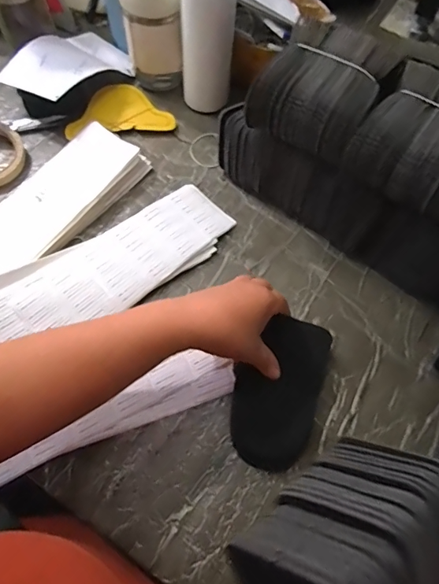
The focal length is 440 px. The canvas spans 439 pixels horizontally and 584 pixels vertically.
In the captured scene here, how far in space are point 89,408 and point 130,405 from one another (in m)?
0.067

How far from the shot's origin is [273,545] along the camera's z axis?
0.271 meters

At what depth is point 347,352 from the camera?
1.580ft

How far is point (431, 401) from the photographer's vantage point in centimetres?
46.3

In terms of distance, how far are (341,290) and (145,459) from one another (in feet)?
0.909

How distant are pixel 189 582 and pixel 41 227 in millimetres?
384

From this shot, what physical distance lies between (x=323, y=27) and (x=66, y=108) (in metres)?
0.359

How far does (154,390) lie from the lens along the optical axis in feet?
1.485

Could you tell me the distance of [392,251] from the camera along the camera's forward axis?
47.6cm

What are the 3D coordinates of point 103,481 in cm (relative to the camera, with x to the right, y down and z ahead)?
(-10.7, 17.3, 41.9)

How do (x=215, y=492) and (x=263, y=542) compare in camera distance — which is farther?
(x=215, y=492)

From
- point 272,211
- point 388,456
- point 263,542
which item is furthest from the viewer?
point 272,211

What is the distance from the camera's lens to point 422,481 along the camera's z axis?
0.936 ft

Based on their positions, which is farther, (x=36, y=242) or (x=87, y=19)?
(x=87, y=19)

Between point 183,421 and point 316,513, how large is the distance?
0.186 metres

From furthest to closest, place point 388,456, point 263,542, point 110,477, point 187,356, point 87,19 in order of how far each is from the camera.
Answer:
point 87,19 > point 187,356 > point 110,477 > point 388,456 > point 263,542

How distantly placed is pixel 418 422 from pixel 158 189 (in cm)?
39.8

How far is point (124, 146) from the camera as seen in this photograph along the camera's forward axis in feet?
1.790

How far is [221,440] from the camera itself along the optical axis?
440 mm

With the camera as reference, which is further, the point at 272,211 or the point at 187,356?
the point at 272,211

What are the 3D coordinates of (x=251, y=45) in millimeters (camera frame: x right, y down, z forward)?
(42, -325, 552)

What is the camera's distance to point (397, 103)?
1.327 feet

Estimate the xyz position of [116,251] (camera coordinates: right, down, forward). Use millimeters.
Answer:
(-118, -47, 496)
